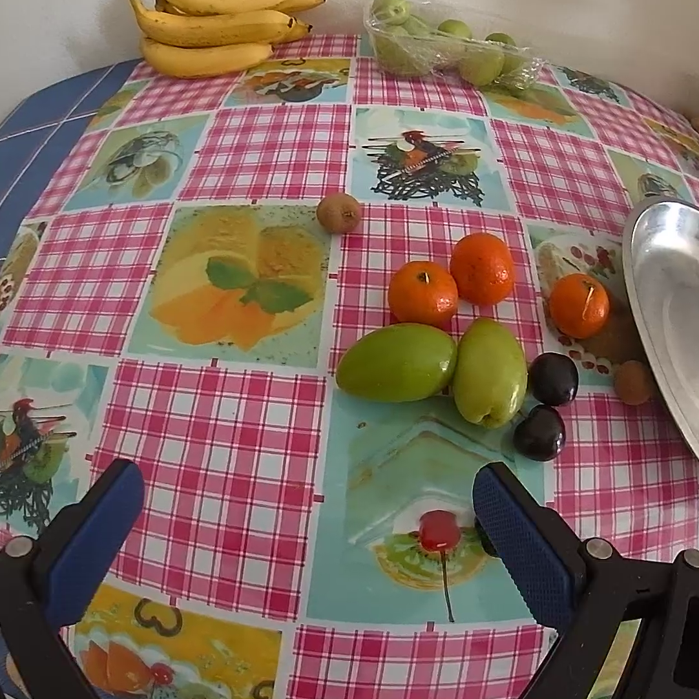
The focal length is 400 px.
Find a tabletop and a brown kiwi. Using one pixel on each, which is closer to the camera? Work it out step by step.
Tabletop: at (202, 421), depth ≈ 19.6 cm
Brown kiwi: at (338, 211), depth ≈ 22.1 cm
Compare the depths: 19.6 < 22.1
Closer: tabletop
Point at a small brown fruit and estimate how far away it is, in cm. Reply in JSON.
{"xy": [633, 382], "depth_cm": 16.1}
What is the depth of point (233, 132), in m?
0.298
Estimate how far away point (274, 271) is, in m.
0.232
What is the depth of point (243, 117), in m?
0.305
